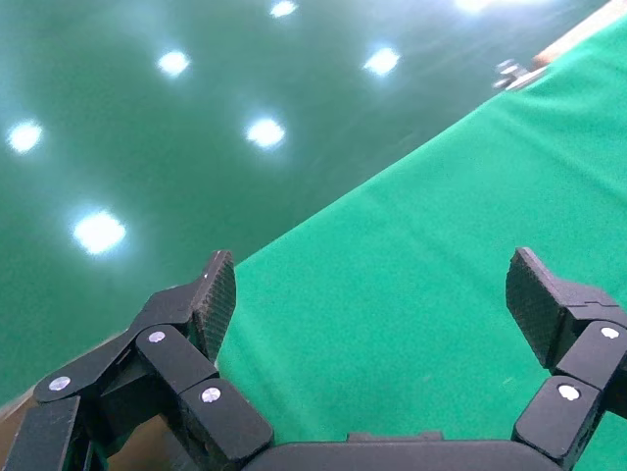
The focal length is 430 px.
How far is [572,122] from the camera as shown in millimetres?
617

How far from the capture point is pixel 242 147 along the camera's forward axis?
1.996 ft

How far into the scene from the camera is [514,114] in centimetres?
62.8

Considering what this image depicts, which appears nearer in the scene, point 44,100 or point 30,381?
point 30,381

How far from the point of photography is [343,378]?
0.450 metres

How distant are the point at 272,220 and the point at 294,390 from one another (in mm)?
211

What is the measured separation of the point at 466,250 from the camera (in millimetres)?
518

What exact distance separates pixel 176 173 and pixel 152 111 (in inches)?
4.91

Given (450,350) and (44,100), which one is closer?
(450,350)

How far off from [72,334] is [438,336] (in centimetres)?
40.6

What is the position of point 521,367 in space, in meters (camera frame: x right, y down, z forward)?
(0.225, 0.143, 0.442)

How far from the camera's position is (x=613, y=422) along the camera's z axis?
1.346 feet

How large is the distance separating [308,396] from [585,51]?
723 mm

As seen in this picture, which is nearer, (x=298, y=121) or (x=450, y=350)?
(x=450, y=350)

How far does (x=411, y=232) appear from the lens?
0.535 metres

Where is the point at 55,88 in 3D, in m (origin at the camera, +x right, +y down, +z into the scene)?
(-0.391, -0.223, 0.674)

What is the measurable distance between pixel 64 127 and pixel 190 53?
0.223 m

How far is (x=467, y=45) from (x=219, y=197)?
49.1 cm

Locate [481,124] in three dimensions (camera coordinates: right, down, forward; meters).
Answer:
(0.252, -0.166, 0.622)

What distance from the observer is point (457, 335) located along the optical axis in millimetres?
466

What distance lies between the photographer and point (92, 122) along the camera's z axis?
0.637 meters
